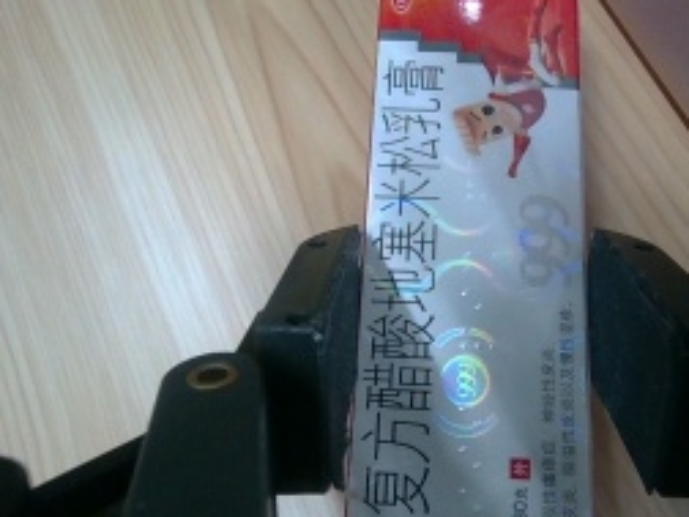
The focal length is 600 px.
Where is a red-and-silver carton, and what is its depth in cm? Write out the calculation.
Pixel: (471, 263)
Edges: (362, 274), (586, 274)
Size in pixels = 586 - 362 = 224 px
Actual size ≈ 3.4 cm
Distance = focal length · actual size / size in pixels = 600 · 3.4 / 224 = 9.1 cm
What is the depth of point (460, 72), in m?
0.10
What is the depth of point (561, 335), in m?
0.09
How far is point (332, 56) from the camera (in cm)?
14.2
